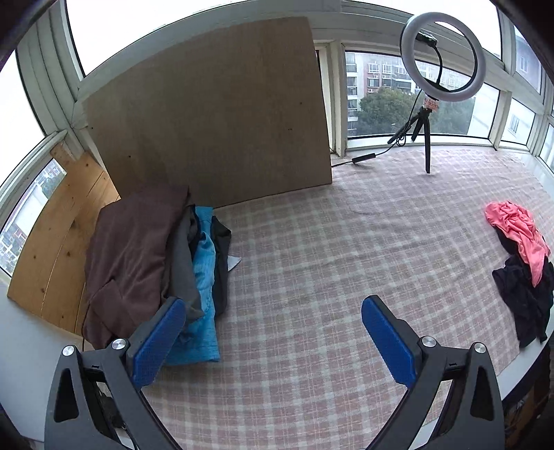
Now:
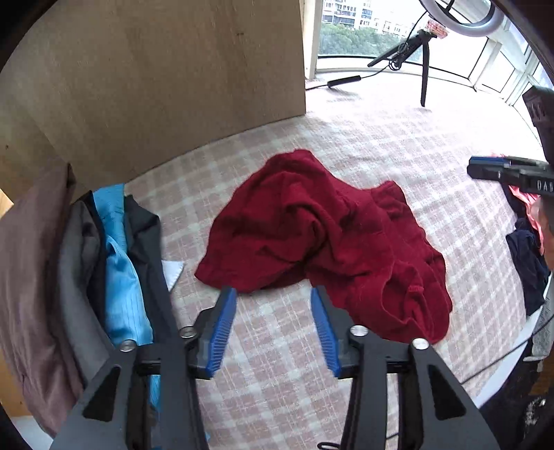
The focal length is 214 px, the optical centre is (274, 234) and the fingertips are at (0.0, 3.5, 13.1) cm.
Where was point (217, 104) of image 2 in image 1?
[275, 172]
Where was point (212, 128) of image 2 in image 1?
[270, 186]
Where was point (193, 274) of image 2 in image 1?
[245, 265]
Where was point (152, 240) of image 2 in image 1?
[225, 242]
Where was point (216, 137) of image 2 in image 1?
[272, 193]
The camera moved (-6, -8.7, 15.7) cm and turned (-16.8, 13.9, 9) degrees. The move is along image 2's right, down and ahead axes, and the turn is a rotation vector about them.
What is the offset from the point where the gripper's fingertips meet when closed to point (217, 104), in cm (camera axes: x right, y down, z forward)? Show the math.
In image 1: (275, 172)
Lens distortion: too large to triangulate
Depth: about 24.2 cm
Right of the camera: about -7.6 cm
Down from the camera: about -17.5 cm
Offset = (right, down, depth) - fingertips = (-7.6, -17.5, 24.2) - (0.0, 3.5, 13.1) = (-7.6, -21.0, 11.1) cm
Between the fingers? no
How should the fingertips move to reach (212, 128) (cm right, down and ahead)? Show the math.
In image 1: (270, 186)
Lens distortion: too large to triangulate
Depth: about 27.0 cm
Right of the camera: about -8.8 cm
Down from the camera: about -15.1 cm
Offset = (right, down, depth) - fingertips = (-8.8, -15.1, 27.0) - (0.0, 3.5, 13.1) = (-8.8, -18.6, 13.9) cm
Between the fingers? no
